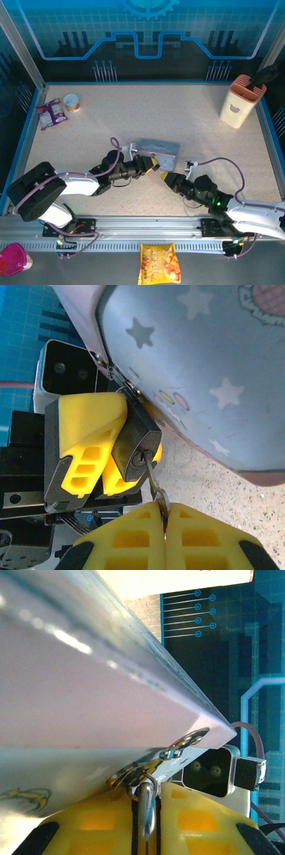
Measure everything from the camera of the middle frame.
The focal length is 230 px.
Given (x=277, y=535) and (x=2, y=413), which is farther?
(x=2, y=413)

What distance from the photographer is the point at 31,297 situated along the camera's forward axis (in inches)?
30.10

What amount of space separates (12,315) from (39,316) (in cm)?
7.7

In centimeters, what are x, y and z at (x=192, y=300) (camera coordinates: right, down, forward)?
(0.9, -2.4, 4.2)

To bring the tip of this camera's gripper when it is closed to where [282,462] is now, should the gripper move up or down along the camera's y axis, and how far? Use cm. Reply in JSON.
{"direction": "up", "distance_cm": 2.7}

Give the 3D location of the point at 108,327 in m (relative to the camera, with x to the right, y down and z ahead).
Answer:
(-0.008, -0.025, 0.060)

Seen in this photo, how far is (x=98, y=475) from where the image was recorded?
0.13m

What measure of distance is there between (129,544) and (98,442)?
54mm

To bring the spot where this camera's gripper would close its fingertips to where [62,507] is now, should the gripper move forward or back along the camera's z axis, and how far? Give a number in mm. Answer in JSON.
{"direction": "forward", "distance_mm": 52}

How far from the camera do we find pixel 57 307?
0.78 metres

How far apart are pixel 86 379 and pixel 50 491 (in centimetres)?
10.1

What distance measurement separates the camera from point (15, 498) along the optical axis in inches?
5.93

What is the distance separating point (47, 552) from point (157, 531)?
0.23 metres

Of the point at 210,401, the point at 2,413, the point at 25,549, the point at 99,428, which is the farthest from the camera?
the point at 2,413

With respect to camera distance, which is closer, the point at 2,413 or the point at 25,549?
the point at 25,549

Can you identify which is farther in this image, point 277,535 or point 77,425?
point 277,535

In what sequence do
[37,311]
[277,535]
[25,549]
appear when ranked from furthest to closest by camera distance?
[37,311]
[25,549]
[277,535]

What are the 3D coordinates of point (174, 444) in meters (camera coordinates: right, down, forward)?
(0.051, 0.027, 0.363)

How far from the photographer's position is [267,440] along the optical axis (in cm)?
5.0

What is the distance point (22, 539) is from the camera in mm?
238

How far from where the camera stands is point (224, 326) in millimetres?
43

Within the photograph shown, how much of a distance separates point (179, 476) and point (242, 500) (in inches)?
5.43

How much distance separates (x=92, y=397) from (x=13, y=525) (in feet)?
0.65

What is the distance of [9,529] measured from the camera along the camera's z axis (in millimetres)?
237

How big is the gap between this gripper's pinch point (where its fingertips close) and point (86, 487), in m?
0.06

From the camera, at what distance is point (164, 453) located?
1.336 feet

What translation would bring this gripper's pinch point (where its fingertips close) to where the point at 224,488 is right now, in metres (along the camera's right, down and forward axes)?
(0.073, 0.026, 0.136)
